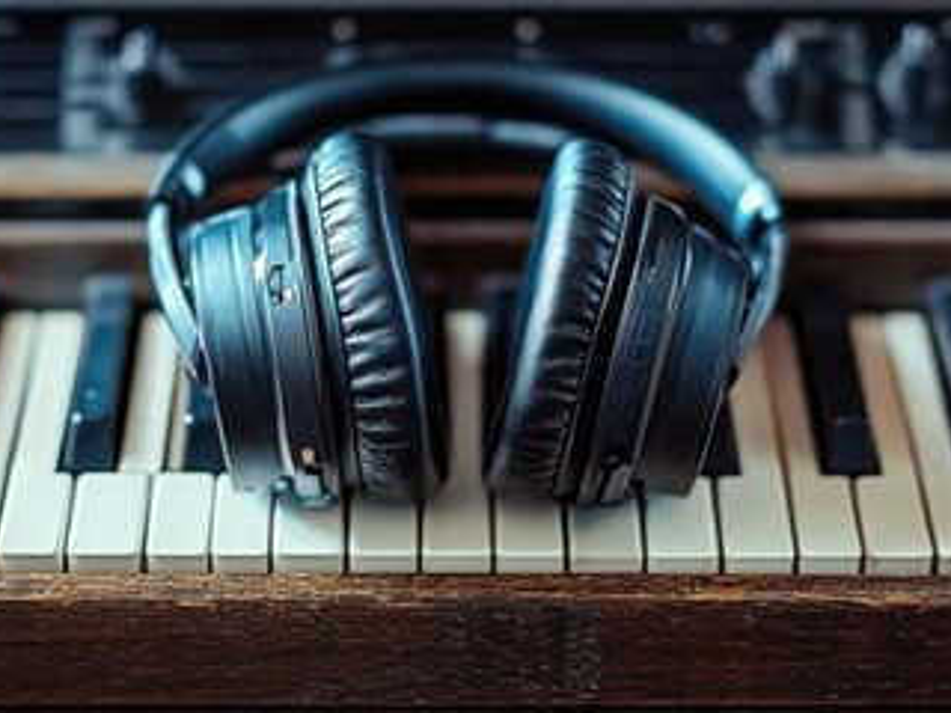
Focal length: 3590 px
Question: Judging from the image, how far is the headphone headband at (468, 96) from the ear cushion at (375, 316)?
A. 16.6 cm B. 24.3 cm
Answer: A

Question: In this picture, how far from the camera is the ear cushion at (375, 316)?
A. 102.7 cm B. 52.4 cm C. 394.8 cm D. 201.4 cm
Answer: A

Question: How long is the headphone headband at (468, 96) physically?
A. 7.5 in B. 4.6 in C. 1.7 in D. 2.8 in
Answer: A

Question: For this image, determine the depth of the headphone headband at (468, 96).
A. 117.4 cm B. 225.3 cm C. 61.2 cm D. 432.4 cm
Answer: A

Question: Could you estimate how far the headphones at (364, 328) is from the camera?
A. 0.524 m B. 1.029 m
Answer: B

